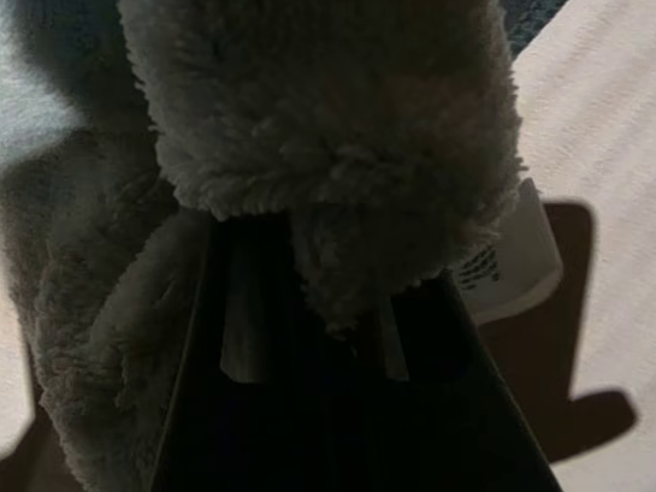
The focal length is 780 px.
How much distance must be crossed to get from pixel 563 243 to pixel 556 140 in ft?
0.08

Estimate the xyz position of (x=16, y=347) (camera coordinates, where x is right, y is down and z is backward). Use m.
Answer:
(-0.069, 0.022, -0.168)

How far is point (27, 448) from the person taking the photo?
17.7cm

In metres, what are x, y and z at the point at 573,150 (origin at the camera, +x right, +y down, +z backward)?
(0.049, -0.020, -0.162)

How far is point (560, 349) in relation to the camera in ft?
0.59

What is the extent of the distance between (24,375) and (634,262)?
13.5 centimetres

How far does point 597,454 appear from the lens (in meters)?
0.19

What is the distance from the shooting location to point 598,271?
0.17 metres

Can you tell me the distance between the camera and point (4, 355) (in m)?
0.17

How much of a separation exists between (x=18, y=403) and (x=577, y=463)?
0.13 meters

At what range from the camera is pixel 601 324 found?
17.7cm

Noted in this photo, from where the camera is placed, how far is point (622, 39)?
15.4 centimetres

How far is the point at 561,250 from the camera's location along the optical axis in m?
0.17

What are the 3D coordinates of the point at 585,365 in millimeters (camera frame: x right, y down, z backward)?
(56, 26, -181)

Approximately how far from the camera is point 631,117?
16.0 centimetres
